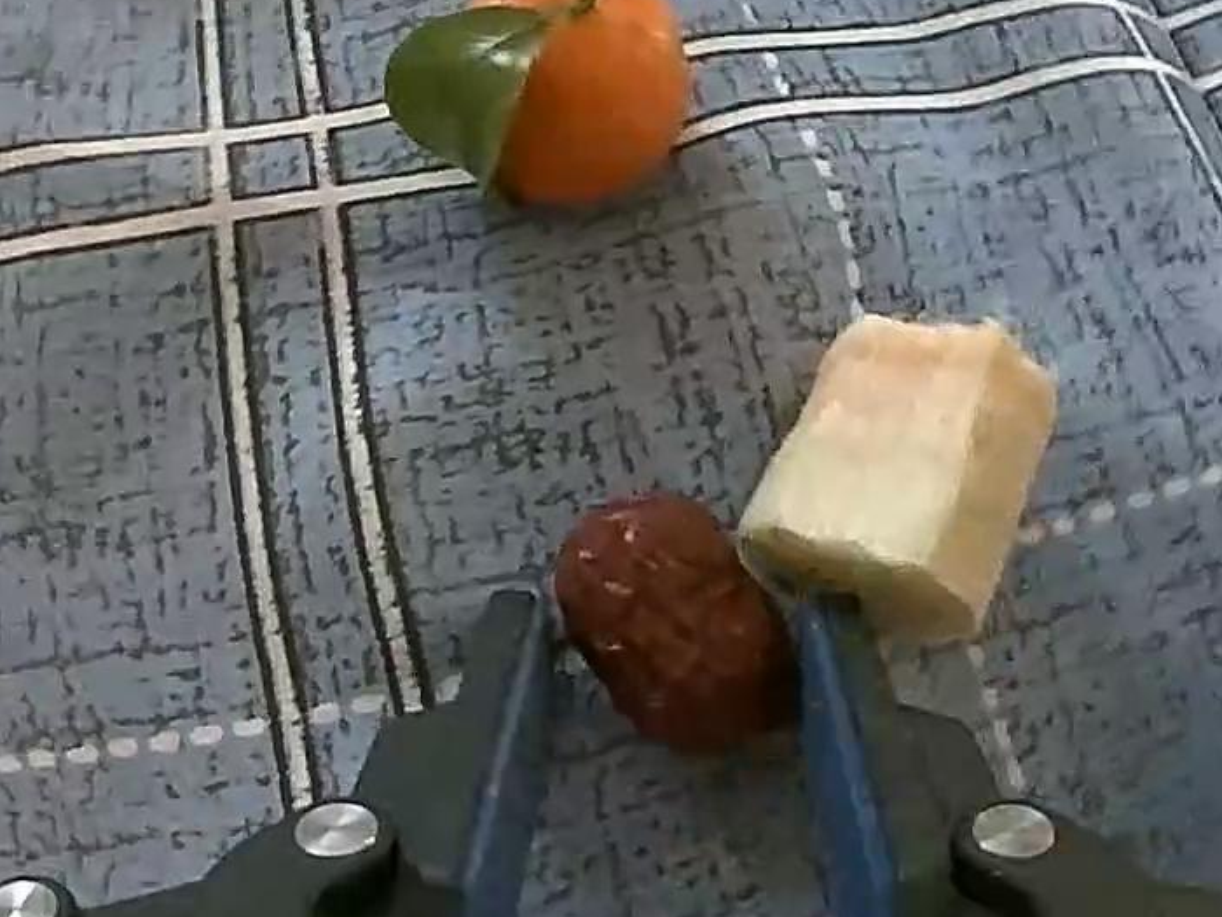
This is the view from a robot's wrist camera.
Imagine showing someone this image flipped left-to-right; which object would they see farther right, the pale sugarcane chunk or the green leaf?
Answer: The green leaf.
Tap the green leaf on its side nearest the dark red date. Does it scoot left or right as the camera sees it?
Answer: Left.
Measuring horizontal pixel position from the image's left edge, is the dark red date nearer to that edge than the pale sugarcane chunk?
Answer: Yes.
